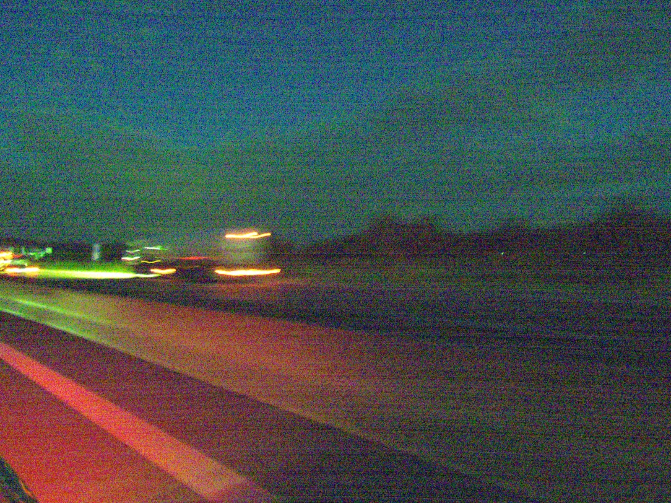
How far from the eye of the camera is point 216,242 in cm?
2531

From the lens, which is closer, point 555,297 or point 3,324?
point 3,324

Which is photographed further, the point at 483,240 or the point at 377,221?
the point at 377,221

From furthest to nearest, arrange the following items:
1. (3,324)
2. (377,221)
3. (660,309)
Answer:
1. (377,221)
2. (660,309)
3. (3,324)

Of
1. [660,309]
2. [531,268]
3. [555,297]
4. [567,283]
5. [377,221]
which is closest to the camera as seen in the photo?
[660,309]

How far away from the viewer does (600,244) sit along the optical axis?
26.9m

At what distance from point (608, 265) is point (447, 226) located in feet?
49.9

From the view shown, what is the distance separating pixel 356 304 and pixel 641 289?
12541 mm

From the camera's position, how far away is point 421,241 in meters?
37.6

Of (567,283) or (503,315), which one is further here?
(567,283)

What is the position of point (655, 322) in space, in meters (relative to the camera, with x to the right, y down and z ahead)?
(7.44, 1.62, 9.99)

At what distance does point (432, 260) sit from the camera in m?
28.7

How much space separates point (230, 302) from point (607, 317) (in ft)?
38.0

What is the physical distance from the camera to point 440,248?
117 feet

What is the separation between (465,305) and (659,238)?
60.0 feet

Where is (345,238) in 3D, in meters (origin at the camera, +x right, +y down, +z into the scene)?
(1.01, -1.27, 42.50)

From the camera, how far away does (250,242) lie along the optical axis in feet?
76.4

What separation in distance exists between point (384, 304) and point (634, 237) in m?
19.7

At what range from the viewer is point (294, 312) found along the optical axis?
12352 mm

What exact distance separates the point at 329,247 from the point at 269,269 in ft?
57.6

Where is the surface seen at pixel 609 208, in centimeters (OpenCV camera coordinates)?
(1735, -268, 2714)

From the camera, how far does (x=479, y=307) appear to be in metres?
13.3

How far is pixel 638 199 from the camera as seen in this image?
87.8ft
